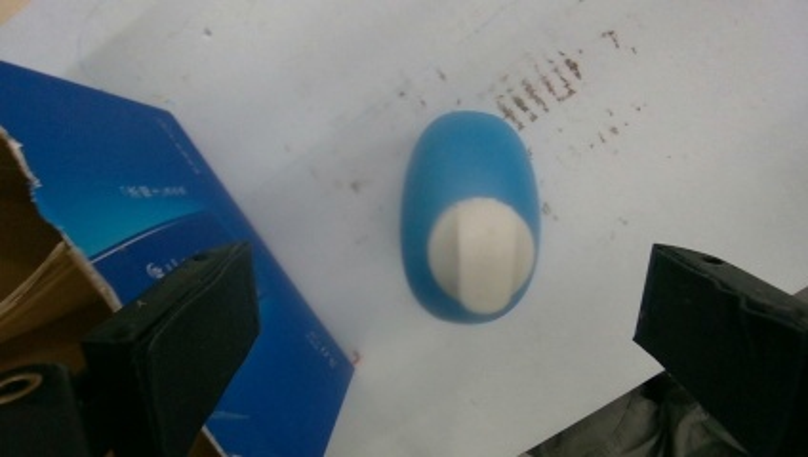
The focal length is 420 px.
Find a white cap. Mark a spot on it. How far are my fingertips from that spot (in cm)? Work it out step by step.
Where the fingertips would meet: pixel (439, 256), depth ≈ 11.4 cm
White cap: pixel (483, 256), depth ≈ 12.1 cm
Forward = object depth - fingertip depth = 12.1 - 11.4 = 0.7 cm
Right of the fingertips ≈ 1.3 cm
Down from the fingertips ≈ 0.0 cm
Straight-line distance = sqrt(forward^2 + right^2 + down^2) = sqrt(0.7^2 + 1.3^2 + 0.0^2) = 1.5 cm
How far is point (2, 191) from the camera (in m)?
0.259
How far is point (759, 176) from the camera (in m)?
0.304
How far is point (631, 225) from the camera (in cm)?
31.1
